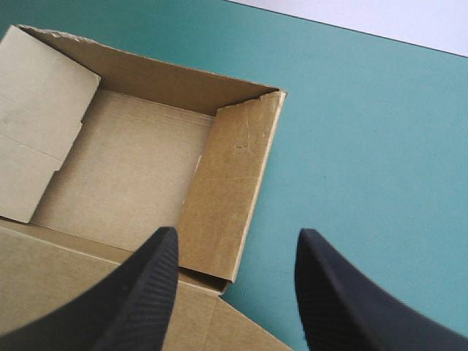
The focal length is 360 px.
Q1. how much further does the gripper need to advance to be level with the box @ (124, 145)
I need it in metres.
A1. 0.305

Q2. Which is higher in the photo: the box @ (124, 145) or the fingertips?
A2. the box @ (124, 145)

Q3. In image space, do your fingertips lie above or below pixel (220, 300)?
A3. above

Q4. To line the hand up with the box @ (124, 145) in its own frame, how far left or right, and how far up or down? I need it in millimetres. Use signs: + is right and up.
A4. [-132, -65]

